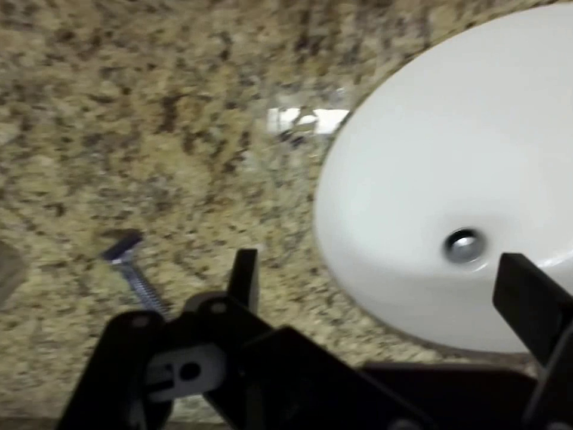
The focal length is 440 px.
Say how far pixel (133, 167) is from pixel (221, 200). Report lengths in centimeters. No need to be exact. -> 8 cm.
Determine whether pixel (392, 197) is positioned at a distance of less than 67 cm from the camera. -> Yes.
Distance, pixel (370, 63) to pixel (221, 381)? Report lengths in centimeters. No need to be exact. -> 27 cm.
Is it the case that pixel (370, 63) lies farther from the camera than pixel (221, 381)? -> Yes.
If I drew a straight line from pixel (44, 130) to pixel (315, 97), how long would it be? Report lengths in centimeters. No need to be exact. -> 22 cm.
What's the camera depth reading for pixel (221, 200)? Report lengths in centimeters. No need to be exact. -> 38 cm.
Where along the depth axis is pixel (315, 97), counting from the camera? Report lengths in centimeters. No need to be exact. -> 34 cm.
